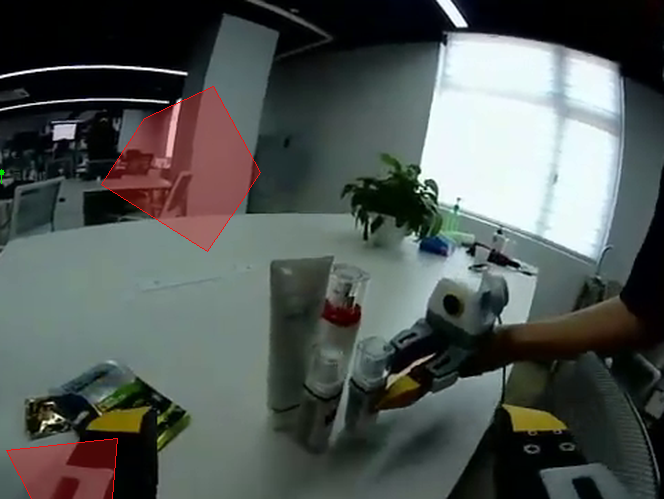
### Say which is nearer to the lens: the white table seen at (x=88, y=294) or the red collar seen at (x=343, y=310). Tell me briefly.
the red collar

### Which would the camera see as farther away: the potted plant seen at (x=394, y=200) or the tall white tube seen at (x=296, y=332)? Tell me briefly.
The more distant is the potted plant.

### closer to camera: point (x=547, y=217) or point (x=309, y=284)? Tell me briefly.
Point (x=309, y=284) is closer to the camera.

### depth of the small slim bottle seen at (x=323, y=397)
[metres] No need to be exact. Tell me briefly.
0.22 m.

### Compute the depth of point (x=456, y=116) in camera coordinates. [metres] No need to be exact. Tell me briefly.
I'd estimate 2.28 m.

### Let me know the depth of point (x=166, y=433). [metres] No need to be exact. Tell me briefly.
Roughly 0.21 m from the viewpoint.

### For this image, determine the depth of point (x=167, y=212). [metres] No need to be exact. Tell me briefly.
1.75 m or so.

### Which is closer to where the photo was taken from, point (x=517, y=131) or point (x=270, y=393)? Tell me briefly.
Point (x=270, y=393), by the look of it.

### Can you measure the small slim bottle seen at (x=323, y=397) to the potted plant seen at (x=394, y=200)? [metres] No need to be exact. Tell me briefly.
About 0.90 m, straight-line.

